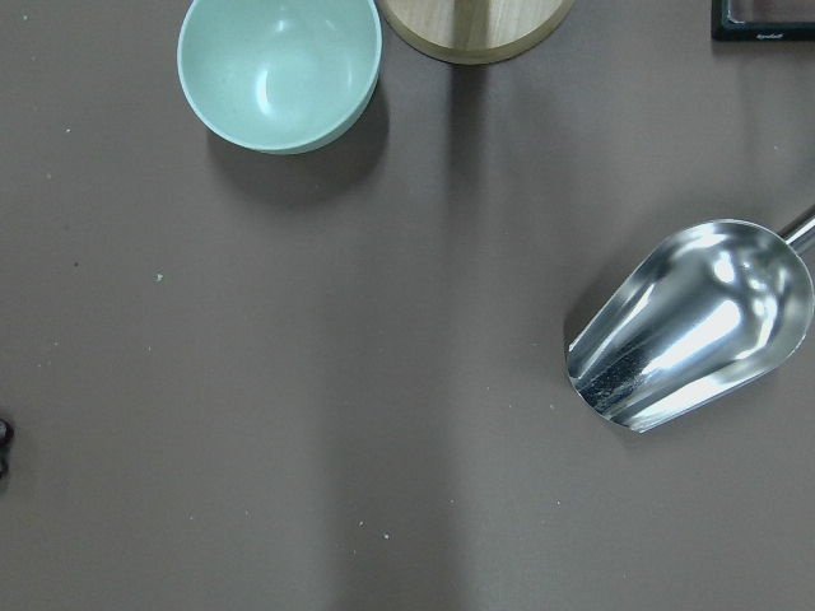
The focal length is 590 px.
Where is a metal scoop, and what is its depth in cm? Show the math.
Position in the image: (711, 312)
Opposite edges: (666, 241), (738, 386)
Size in the image = √((738 − 666)² + (386 − 241)²) = 162 px
True size ≈ 9.7 cm
Distance = focal length × true size ÷ size in the image = 590 × 9.7 ÷ 162 = 35.3 cm
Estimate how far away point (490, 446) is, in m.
0.395
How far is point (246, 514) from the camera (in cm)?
41.3
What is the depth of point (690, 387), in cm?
35.9
